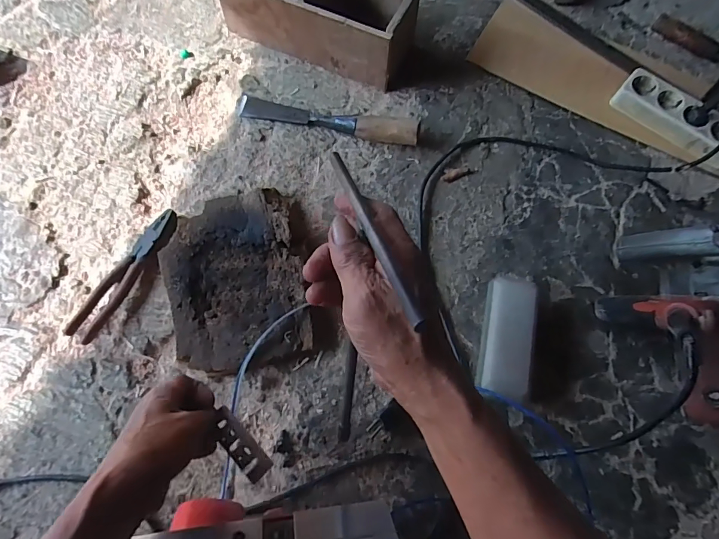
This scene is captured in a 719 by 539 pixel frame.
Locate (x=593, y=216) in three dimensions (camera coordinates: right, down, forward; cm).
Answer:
(34.6, -7.8, 62.2)

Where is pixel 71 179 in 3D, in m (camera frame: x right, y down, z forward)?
(-0.427, -0.133, 0.624)

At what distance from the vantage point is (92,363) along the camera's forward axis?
1.694ft

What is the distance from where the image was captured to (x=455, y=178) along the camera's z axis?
628 mm

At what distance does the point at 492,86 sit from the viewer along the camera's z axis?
70.2 centimetres

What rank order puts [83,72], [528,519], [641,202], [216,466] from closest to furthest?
1. [528,519]
2. [216,466]
3. [641,202]
4. [83,72]

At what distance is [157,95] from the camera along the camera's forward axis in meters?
0.690

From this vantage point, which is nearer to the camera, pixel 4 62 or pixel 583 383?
pixel 583 383

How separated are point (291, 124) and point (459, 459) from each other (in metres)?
0.555

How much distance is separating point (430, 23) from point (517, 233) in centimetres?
42.1

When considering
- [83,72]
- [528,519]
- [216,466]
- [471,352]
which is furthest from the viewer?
[83,72]

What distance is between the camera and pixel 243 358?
0.498m

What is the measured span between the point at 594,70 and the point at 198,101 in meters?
0.691

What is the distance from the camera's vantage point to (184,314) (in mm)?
505

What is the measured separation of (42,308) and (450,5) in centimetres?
81.2

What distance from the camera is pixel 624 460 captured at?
50.1 cm

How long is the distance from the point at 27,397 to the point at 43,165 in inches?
13.45

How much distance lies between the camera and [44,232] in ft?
1.930

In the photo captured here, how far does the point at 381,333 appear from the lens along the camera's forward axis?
25.1 centimetres

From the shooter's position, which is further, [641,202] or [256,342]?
[641,202]

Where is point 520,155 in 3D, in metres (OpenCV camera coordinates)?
(0.252, -0.178, 0.656)

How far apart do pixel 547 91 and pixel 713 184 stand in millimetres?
313

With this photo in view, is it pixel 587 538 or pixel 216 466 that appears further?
pixel 216 466
